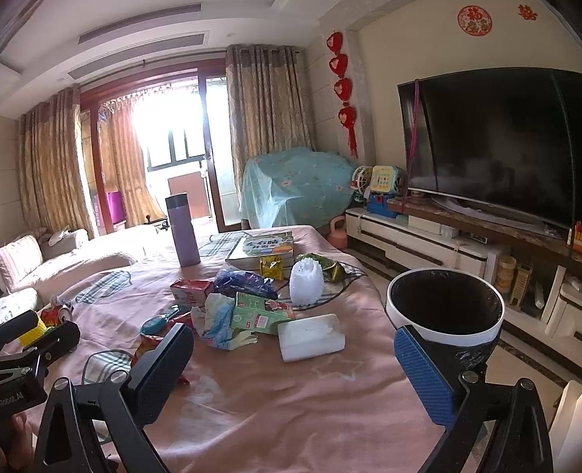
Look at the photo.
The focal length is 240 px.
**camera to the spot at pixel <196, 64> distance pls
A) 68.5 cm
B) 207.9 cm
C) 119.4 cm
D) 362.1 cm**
B

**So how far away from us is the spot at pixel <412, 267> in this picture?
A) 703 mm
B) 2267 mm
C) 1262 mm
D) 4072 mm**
C

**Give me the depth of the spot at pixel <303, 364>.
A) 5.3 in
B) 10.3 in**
B

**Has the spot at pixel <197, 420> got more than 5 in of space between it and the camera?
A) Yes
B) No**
A

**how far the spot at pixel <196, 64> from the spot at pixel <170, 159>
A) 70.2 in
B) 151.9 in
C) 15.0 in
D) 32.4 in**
A

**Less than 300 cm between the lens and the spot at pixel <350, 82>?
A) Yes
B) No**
A

